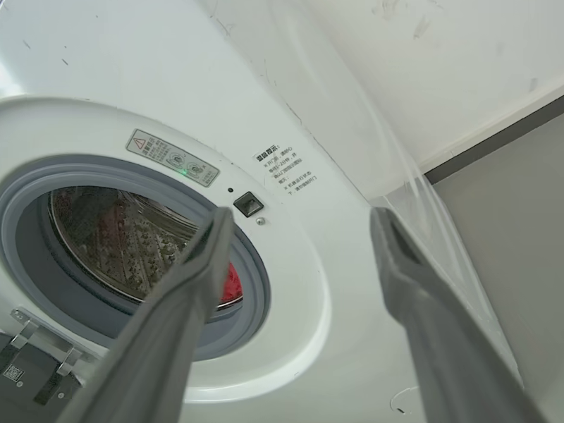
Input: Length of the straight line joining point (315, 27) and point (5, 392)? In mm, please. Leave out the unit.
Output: 743
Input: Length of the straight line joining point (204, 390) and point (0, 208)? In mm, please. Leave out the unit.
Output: 390
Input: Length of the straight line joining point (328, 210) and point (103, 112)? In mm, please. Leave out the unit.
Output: 213
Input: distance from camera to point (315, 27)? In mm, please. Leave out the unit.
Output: 616
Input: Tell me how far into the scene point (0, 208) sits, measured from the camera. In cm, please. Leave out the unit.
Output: 39.0
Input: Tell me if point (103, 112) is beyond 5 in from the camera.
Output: yes
